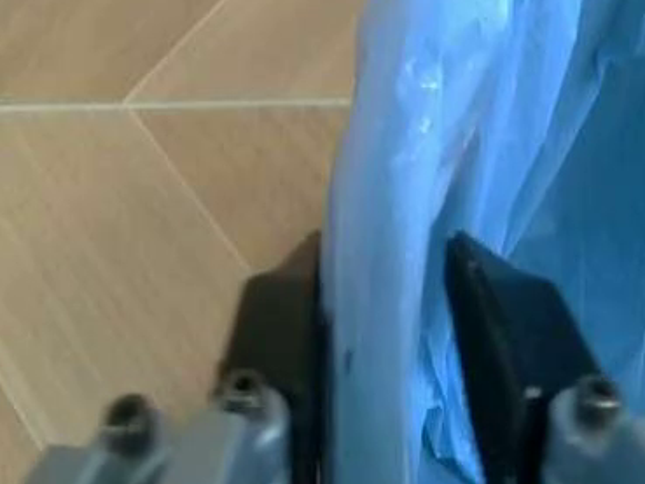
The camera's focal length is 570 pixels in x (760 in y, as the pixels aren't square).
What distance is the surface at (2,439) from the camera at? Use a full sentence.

As far as I can tell, the surface at (2,439) is 0.294 metres from the camera.

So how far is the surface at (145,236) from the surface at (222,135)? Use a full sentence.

In the real scene, the surface at (145,236) and the surface at (222,135) are separated by 0.064 metres, point to point.

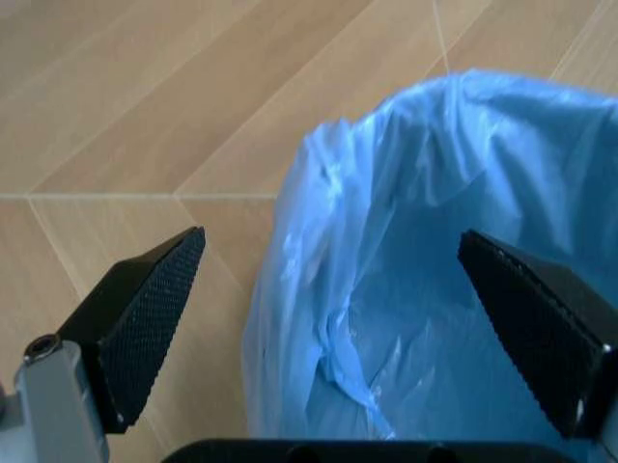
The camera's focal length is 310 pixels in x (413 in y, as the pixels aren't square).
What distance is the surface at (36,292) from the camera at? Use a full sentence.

As far as I can tell, the surface at (36,292) is 0.334 metres from the camera.

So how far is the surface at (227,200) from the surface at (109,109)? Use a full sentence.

In the real scene, the surface at (227,200) and the surface at (109,109) are separated by 0.199 metres, point to point.

